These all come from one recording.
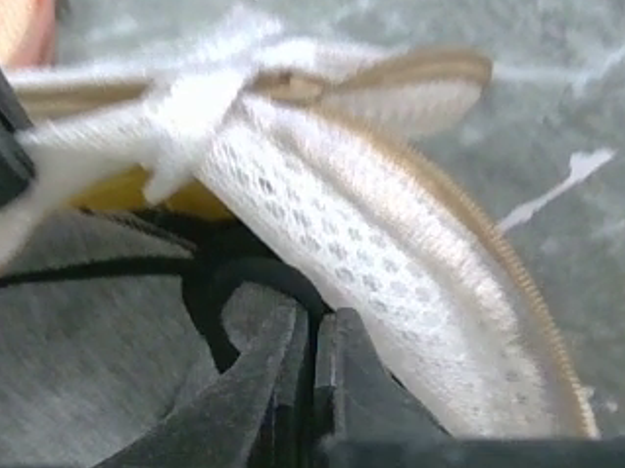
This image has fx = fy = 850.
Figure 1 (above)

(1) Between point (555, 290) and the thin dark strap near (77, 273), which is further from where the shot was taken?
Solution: point (555, 290)
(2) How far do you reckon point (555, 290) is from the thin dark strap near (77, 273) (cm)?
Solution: about 19 centimeters
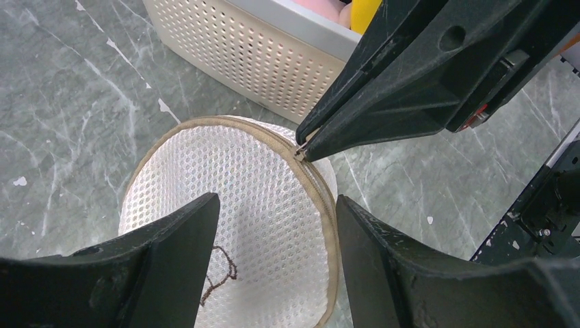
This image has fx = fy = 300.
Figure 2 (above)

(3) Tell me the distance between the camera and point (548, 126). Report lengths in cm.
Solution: about 48 centimeters
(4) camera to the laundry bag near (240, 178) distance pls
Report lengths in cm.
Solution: about 17 centimeters
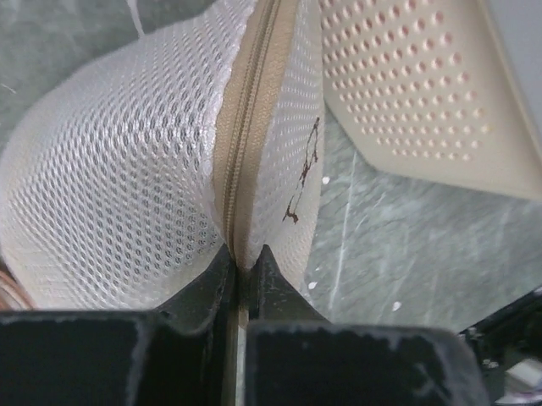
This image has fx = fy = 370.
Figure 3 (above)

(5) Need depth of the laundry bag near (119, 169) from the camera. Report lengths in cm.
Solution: about 11 centimeters
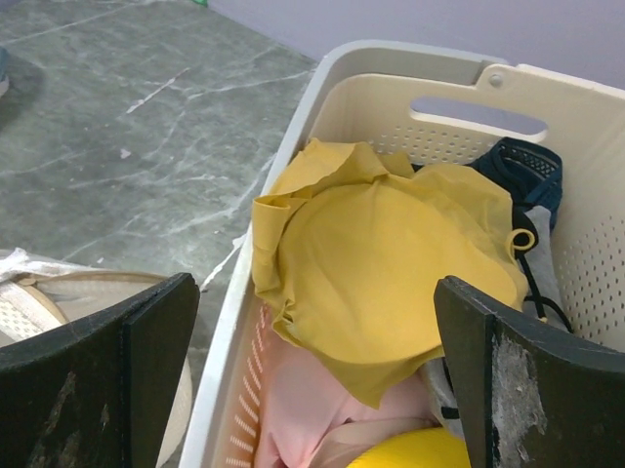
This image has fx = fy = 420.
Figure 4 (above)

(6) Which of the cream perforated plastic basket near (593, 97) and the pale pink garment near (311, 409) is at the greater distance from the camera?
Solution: the cream perforated plastic basket
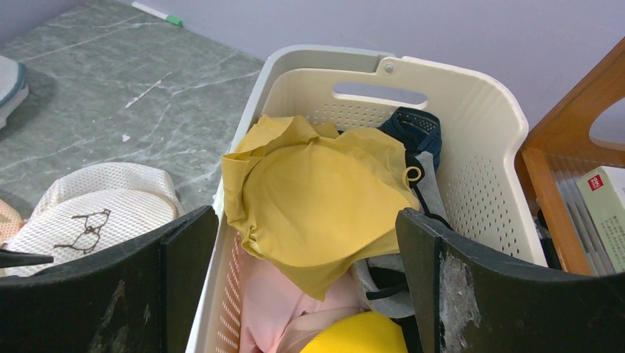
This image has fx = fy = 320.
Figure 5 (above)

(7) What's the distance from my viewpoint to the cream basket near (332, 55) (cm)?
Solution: about 34 centimeters
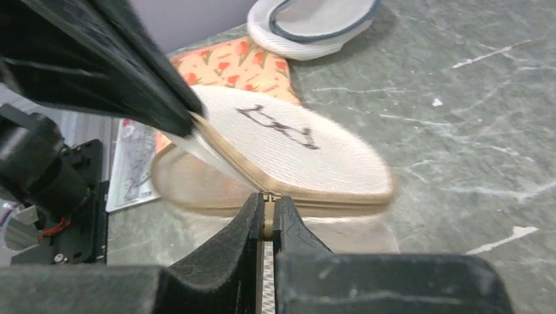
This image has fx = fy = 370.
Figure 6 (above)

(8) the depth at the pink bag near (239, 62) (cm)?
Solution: about 56 centimeters
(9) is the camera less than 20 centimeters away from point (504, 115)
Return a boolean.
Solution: false
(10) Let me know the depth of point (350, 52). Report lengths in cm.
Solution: about 54 centimeters
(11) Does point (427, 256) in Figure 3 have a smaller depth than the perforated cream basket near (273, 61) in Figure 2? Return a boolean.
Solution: false
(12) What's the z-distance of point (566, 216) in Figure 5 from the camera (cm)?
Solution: about 30 centimeters
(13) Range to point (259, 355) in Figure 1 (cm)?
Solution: about 12 centimeters
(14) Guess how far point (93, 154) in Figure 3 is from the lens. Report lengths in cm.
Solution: about 11 centimeters
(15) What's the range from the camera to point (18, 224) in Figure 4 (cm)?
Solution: about 44 centimeters
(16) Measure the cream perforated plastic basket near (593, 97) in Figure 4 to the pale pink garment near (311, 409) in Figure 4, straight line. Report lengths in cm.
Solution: about 30 centimeters
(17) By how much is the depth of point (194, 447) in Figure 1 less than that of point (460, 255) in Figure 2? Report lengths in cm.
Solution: 31 centimeters
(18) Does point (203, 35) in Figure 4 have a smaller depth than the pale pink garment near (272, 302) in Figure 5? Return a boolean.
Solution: false
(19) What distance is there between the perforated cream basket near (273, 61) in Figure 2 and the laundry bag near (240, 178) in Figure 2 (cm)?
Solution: about 17 centimeters
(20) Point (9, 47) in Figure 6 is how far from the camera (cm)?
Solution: about 15 centimeters
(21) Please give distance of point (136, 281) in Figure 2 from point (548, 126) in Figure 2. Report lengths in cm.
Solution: about 63 centimeters
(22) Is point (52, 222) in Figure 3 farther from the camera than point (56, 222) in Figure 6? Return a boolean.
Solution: false
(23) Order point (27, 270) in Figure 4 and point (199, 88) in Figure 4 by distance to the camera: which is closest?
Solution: point (27, 270) in Figure 4
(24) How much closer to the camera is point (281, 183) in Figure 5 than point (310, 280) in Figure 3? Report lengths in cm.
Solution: 7 centimeters
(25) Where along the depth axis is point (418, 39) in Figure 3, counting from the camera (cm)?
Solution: about 17 centimeters
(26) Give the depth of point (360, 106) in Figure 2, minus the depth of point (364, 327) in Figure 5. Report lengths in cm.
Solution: -13 centimeters
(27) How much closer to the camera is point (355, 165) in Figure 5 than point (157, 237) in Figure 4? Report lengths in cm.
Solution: 15 centimeters
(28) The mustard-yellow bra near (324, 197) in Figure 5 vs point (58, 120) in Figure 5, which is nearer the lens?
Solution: the mustard-yellow bra near (324, 197) in Figure 5
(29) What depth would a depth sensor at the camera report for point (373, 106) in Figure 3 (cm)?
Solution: about 24 centimeters
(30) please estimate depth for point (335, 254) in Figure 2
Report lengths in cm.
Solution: about 15 centimeters
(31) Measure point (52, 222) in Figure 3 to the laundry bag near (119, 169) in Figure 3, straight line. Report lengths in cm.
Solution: about 4 centimeters
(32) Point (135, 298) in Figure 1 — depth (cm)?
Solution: about 22 centimeters
